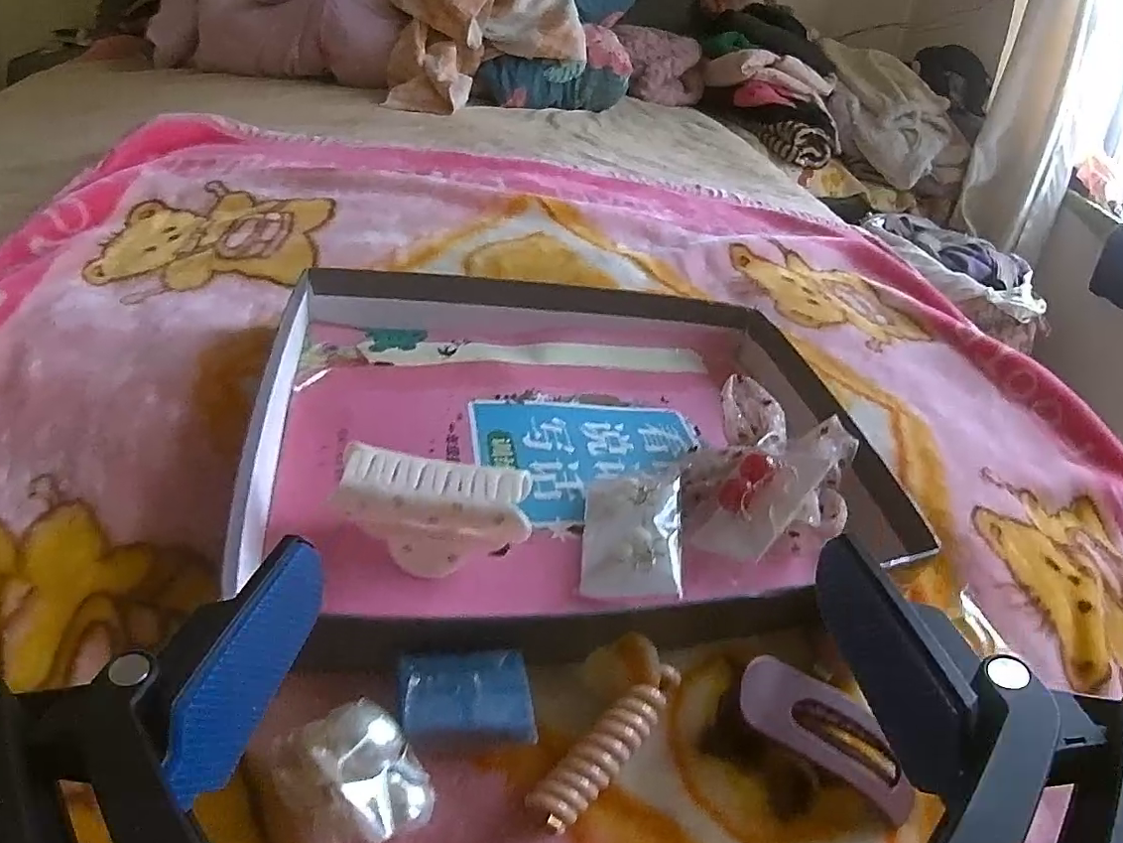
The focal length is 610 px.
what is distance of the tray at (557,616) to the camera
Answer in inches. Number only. 7.2
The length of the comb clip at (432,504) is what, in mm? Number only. 72
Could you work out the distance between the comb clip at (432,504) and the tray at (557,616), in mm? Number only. 62
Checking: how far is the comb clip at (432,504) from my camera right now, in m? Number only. 0.213
